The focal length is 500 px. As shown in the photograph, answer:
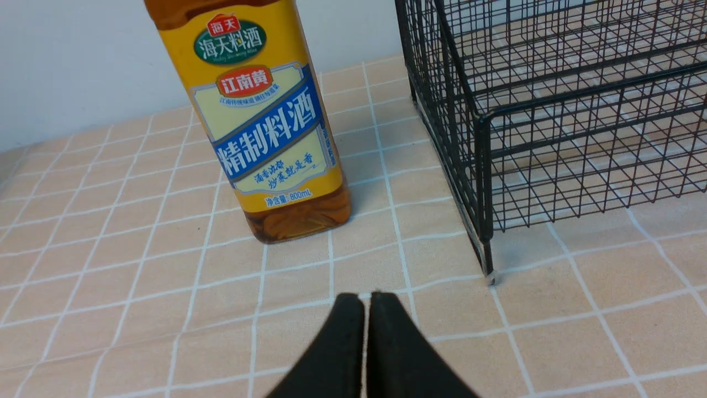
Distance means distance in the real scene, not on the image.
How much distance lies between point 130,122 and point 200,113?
324 millimetres

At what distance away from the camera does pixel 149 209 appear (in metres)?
0.455

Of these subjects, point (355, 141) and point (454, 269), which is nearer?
point (454, 269)

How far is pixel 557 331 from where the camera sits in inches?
11.53

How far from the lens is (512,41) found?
538mm

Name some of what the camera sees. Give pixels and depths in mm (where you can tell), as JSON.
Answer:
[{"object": "wire rack", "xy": [486, 166]}, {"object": "seasoning bottle", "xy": [265, 110], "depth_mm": 316}]

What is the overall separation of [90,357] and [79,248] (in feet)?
0.412

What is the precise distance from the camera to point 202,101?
30.6cm

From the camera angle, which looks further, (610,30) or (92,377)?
(610,30)

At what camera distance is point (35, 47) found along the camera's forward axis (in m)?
0.515

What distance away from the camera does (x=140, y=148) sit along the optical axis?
53.9 centimetres

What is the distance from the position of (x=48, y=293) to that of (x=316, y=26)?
36.5cm

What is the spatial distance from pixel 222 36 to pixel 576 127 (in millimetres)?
300

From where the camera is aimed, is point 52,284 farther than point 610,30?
No

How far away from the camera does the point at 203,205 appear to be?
445 millimetres

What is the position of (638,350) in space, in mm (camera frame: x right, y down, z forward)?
(156, 80, 276)

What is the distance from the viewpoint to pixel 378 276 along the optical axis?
1.140 feet

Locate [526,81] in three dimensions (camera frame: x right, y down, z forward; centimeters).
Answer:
(15.9, -11.5, 46.6)
